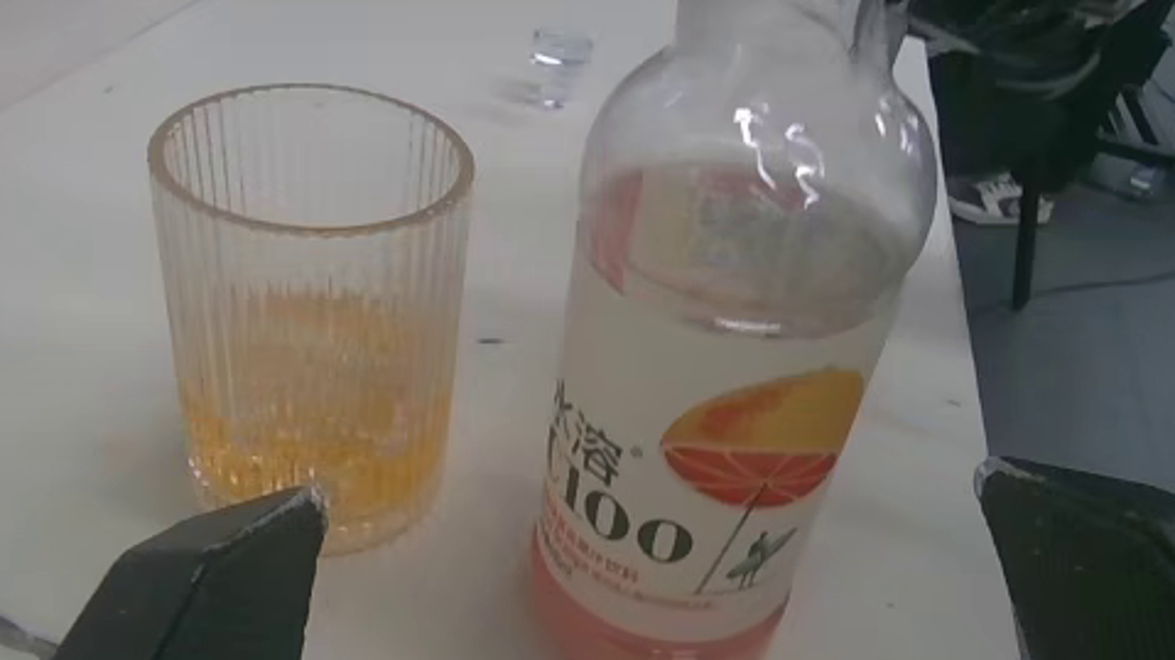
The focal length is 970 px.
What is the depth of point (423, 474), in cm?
24.9
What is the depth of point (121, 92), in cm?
41.1
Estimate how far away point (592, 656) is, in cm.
21.8
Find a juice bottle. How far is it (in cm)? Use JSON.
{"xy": [756, 172], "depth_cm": 15.9}
